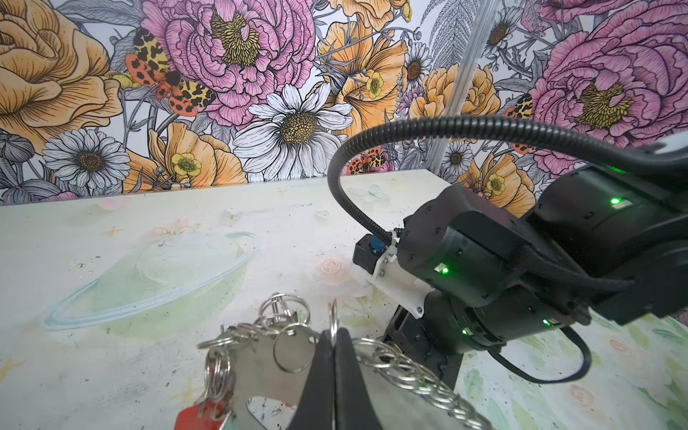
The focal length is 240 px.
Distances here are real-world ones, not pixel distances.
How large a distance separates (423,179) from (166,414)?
0.81 m

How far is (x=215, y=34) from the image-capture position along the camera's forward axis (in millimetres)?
492

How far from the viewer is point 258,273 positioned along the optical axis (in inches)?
15.59

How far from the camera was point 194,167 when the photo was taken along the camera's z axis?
59.2 cm

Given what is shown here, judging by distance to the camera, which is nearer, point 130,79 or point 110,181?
point 130,79

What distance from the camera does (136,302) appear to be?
324 mm

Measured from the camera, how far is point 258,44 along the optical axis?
0.53 meters

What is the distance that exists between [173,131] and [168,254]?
281 millimetres

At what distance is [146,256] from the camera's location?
390 millimetres

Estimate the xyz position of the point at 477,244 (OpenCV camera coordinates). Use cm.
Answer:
(8.9, 2.2, 15.1)

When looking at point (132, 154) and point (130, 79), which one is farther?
point (132, 154)

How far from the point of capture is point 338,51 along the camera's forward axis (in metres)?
0.61

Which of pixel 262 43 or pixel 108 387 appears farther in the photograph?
pixel 262 43

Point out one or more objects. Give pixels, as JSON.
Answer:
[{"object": "red tag", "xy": [201, 415]}, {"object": "keyring", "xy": [261, 366]}]

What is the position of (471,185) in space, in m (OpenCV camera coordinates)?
(0.485, -0.071, 0.862)

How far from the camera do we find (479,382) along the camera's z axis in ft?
1.00

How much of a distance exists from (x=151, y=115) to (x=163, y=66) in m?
0.10

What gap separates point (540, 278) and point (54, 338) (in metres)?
0.48
